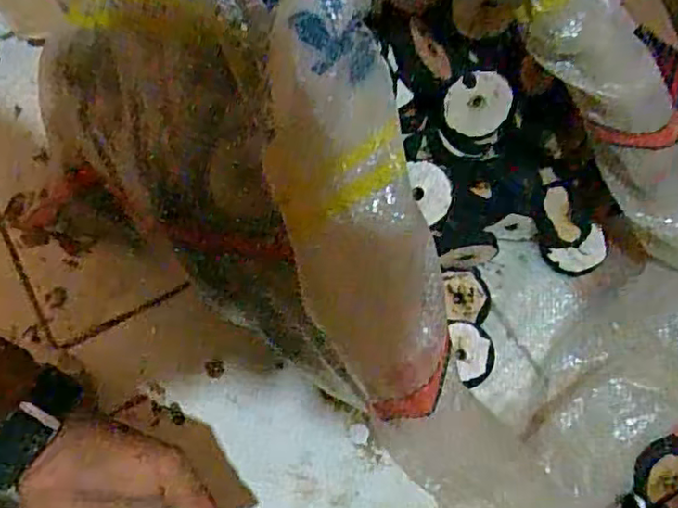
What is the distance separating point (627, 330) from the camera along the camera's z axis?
445 mm

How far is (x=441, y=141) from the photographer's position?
0.479m

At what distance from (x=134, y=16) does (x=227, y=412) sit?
0.270 m

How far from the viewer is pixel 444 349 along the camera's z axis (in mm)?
327

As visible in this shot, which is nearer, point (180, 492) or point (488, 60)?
point (180, 492)

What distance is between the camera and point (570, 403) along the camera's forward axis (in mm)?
421

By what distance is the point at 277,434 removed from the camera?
461 millimetres

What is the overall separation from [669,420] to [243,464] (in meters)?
0.292

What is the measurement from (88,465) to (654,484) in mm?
357

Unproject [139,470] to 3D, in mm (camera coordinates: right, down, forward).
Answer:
(-112, 122, 367)

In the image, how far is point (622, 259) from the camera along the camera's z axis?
46.9cm

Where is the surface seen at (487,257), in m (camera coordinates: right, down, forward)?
(0.115, 0.002, 0.490)

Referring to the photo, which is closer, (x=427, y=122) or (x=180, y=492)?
(x=180, y=492)

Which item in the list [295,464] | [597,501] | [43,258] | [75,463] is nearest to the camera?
[75,463]

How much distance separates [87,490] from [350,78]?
26.8 cm

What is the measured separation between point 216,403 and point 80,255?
0.167 metres

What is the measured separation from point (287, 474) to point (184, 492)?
0.097 meters

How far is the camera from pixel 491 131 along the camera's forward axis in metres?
0.444

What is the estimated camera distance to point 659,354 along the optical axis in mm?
429

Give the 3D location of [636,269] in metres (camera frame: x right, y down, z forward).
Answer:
(0.219, 0.011, 0.461)

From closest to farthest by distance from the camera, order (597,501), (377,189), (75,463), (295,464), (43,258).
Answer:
(377,189)
(75,463)
(597,501)
(295,464)
(43,258)

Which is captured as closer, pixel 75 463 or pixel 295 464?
pixel 75 463

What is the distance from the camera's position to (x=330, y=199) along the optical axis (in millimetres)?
300
